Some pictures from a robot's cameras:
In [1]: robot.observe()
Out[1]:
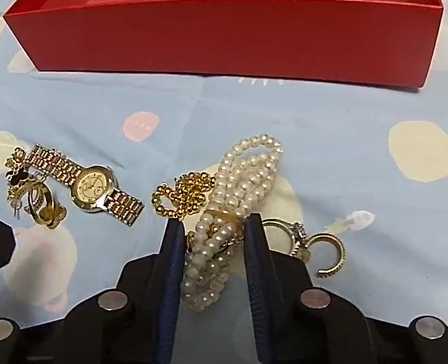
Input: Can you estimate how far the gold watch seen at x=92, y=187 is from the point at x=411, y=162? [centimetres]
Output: Straight line: 14.5 cm.
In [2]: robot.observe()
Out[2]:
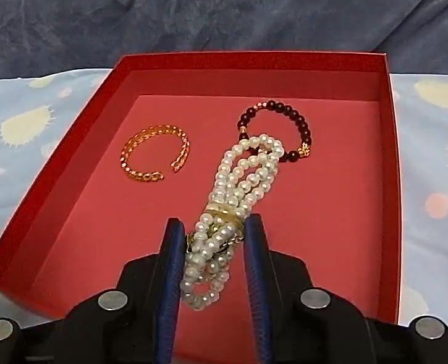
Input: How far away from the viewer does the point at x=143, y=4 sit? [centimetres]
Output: It's about 75.5 cm away.
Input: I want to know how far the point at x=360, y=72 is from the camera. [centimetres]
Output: About 28.7 cm.
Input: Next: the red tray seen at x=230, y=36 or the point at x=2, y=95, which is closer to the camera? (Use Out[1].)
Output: The red tray seen at x=230, y=36, I think.
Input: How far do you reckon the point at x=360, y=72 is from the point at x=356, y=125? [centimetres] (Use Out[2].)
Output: roughly 4.4 cm
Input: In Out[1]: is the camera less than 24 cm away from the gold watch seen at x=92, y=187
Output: Yep.
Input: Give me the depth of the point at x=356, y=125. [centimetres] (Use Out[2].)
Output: 29.3 cm or so.
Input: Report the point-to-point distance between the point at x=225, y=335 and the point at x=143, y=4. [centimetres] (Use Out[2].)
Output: Looks like 74.3 cm.
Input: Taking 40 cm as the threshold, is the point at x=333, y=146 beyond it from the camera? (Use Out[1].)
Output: Nope.
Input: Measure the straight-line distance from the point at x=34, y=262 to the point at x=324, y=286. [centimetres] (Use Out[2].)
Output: My estimate is 20.0 cm.
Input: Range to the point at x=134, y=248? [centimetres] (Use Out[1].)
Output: 15.5 cm or so.
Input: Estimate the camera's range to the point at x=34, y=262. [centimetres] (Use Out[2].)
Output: About 25.2 cm from the camera.
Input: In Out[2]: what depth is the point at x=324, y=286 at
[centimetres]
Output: Maybe 22.0 cm.
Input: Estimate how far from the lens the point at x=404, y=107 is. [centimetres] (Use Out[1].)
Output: 16.9 cm, roughly.
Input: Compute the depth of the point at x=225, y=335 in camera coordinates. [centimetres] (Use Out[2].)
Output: That's 21.3 cm.
